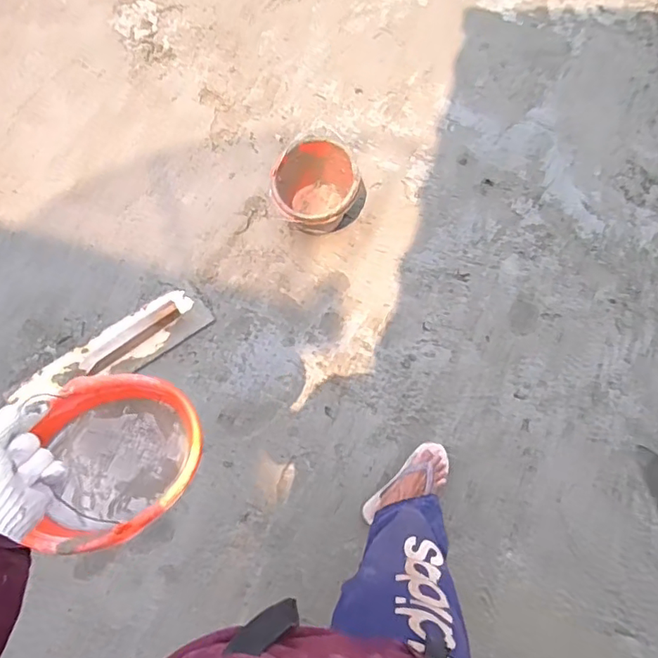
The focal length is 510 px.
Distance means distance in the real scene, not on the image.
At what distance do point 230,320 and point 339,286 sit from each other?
1.065 ft

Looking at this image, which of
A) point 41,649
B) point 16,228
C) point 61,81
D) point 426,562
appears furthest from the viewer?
point 61,81

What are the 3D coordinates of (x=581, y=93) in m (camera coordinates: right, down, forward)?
(0.822, -0.767, 1.686)

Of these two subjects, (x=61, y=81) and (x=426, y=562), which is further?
(x=61, y=81)

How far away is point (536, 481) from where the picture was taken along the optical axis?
1279mm

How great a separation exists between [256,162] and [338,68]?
47.0 cm

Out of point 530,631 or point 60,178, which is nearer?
point 530,631

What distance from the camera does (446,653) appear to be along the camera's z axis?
20.93 inches

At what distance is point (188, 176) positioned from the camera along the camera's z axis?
1.589 m

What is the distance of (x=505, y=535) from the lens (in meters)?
1.237

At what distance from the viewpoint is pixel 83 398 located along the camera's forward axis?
70.1 cm

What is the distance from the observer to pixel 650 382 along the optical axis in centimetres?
136.7

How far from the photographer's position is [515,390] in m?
1.360

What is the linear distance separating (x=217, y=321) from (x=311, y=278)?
0.958 ft

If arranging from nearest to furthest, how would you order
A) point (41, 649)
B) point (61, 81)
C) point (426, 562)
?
point (426, 562)
point (41, 649)
point (61, 81)

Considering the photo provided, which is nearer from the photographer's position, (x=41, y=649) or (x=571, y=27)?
(x=41, y=649)

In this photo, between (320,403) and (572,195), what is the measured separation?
989 mm

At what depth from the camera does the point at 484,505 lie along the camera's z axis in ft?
4.133

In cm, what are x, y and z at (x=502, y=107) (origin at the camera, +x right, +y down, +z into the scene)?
(56.5, -72.3, 168.2)

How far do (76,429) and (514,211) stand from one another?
52.01 inches

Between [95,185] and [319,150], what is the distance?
708mm

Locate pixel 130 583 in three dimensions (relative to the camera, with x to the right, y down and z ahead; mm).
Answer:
(-474, 606, 1213)

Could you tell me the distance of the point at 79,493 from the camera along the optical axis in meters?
0.703
